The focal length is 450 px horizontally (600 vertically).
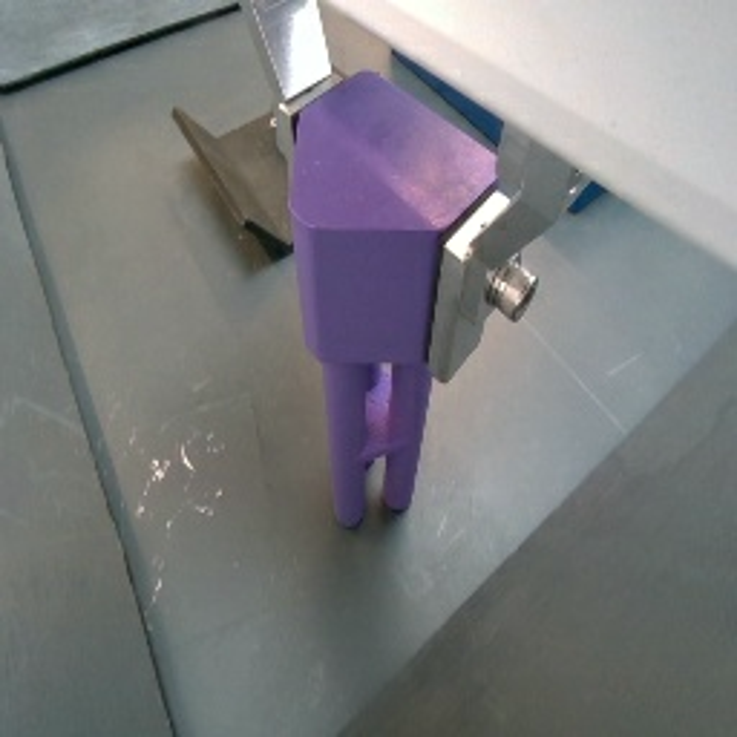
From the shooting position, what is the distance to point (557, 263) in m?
0.314

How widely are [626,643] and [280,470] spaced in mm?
166

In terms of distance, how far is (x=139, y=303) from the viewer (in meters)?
0.299

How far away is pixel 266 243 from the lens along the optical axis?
1.063ft

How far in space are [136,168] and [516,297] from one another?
1.160 feet

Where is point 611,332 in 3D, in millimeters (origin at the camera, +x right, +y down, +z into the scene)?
(161, -17, 286)

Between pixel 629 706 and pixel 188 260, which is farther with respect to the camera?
pixel 188 260

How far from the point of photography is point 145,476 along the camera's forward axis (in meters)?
0.243

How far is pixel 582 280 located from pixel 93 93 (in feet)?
1.451

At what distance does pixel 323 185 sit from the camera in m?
0.118

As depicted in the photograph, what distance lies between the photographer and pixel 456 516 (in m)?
0.232

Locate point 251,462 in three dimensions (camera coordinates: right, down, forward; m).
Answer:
(-0.059, 0.039, 0.247)

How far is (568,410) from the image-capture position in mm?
260

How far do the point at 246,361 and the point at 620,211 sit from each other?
28.7 centimetres

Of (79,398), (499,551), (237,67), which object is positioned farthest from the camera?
(237,67)

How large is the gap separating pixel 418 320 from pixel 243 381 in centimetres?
16.8

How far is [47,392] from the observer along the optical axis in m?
0.242

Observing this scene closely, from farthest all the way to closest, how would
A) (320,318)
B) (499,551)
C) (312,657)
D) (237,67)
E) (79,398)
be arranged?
(237,67) → (79,398) → (499,551) → (312,657) → (320,318)

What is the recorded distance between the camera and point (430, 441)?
0.827ft

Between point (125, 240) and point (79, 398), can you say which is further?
point (125, 240)

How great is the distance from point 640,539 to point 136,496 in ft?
0.787

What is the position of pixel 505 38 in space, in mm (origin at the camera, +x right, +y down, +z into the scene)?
(24, -40, 72)

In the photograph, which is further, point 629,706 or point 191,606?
point 191,606
